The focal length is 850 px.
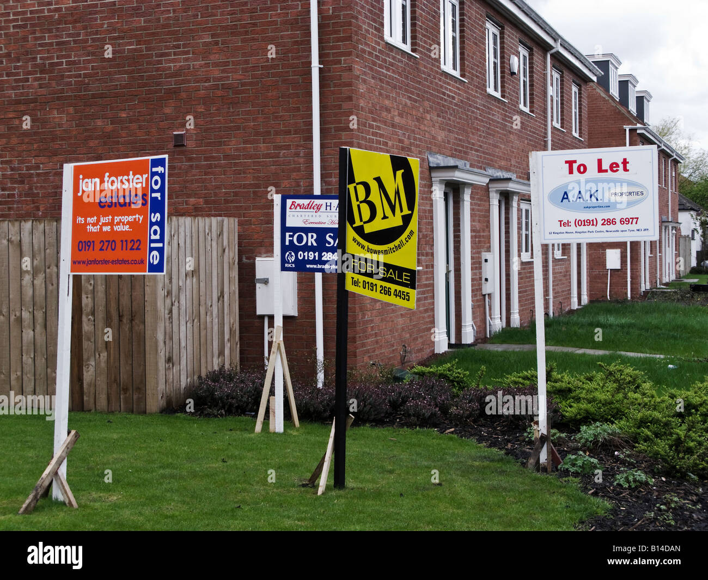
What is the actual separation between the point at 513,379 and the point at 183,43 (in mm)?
6369

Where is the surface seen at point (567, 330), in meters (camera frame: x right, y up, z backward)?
(4.29, -0.82, -17.05)

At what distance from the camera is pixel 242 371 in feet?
36.6

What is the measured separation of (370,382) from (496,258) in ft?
21.6

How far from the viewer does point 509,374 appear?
36.9 ft

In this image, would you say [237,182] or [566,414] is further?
[237,182]

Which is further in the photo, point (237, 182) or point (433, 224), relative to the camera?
point (433, 224)

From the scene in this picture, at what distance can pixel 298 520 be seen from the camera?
18.2 feet

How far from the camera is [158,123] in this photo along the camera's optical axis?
1184 centimetres

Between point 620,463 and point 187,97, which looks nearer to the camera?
point 620,463

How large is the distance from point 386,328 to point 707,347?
6.46 meters

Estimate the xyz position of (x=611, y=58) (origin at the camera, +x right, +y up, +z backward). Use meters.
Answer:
(10.52, 9.46, -34.66)

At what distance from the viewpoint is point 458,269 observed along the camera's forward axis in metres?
15.2

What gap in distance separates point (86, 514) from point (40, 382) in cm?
454

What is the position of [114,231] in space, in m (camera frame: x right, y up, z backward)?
(-1.65, 0.40, -5.84)

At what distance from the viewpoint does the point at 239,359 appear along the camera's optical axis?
36.9ft

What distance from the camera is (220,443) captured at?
8008 mm

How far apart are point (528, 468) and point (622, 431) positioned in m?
1.15

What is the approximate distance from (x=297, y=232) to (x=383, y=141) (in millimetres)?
3736

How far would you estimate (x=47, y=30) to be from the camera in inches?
488

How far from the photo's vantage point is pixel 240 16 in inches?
445
